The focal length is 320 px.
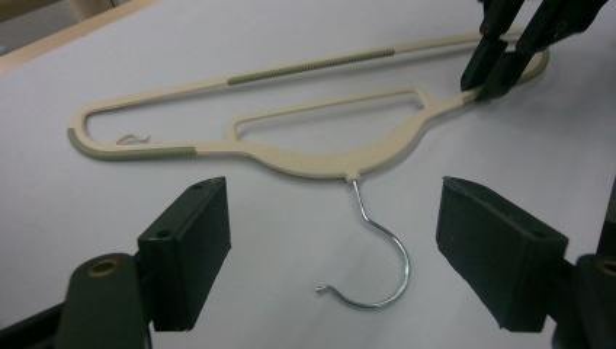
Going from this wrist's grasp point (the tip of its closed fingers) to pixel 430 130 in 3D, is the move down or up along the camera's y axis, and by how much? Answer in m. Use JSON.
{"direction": "up", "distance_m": 0.040}

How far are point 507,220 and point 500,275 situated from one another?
0.52 inches

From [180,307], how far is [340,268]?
0.115 meters

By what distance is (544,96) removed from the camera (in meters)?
0.252

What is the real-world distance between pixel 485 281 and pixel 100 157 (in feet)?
0.816

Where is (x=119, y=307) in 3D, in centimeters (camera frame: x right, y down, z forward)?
(-3.2, 2.3, 5.3)

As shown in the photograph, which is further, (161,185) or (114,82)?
(114,82)

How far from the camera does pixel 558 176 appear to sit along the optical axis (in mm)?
204

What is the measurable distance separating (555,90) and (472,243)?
247mm

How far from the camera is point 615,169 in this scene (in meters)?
0.205

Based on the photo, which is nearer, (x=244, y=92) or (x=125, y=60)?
(x=244, y=92)

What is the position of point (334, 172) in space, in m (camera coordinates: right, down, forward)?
(0.018, -0.002, 0.213)

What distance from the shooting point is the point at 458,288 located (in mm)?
164

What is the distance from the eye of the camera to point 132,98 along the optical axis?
26.7 cm

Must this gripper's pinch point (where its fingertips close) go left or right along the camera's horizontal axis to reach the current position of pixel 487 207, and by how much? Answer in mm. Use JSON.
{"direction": "right", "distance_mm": 36}

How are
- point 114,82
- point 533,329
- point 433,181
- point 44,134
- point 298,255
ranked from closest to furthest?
point 533,329 < point 298,255 < point 433,181 < point 44,134 < point 114,82

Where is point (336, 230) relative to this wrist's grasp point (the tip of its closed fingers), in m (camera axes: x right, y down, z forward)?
(0.007, 0.026, 0.073)

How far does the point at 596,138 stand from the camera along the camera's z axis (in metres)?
0.222

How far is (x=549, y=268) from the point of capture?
2.63 inches

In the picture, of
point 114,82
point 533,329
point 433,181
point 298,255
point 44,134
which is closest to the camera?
point 533,329

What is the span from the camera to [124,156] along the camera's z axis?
0.746 ft

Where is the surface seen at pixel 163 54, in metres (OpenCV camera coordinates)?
(-0.143, -0.119, 0.310)

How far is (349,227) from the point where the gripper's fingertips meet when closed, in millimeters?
80

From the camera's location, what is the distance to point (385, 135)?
23.1 centimetres

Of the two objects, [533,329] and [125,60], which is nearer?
[533,329]

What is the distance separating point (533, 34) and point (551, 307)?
19.7 cm

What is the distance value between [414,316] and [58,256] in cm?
20.2
